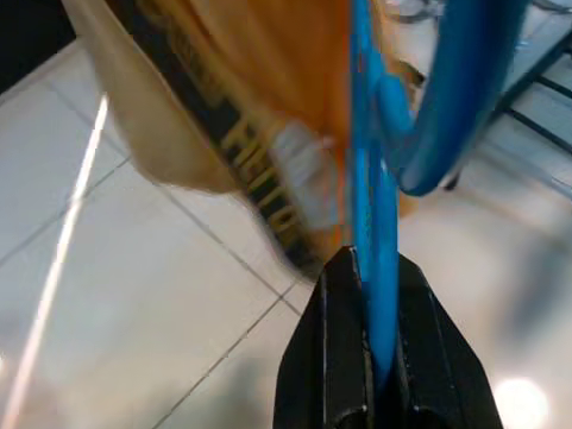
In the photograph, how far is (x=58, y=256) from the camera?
108.0 cm

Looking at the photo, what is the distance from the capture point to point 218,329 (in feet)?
3.046

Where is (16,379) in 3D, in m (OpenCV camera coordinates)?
(-0.510, 0.313, 0.963)

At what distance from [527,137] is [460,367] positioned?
1.013 meters

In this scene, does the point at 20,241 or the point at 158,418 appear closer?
the point at 158,418

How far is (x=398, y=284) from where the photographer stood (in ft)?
0.257

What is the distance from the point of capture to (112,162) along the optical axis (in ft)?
3.800

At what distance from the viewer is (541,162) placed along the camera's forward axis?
916 millimetres

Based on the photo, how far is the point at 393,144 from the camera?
0.065m

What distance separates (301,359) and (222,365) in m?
0.872

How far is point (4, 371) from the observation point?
38.40 inches

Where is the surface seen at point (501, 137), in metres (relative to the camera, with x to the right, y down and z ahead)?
(0.448, -0.161, 0.962)

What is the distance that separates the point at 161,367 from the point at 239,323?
0.164m

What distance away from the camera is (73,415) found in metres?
0.910

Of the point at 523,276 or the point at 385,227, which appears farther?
the point at 523,276

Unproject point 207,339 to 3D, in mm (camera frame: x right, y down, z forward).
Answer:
(-146, 234, 925)

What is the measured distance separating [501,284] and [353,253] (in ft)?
2.778

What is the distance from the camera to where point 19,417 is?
929 mm

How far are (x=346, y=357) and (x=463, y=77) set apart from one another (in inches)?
1.64

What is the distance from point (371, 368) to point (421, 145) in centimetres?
3.2

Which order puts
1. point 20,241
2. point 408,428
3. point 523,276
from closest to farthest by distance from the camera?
point 408,428, point 523,276, point 20,241

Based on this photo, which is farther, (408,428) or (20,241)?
(20,241)

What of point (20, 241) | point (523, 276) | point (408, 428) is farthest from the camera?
point (20, 241)
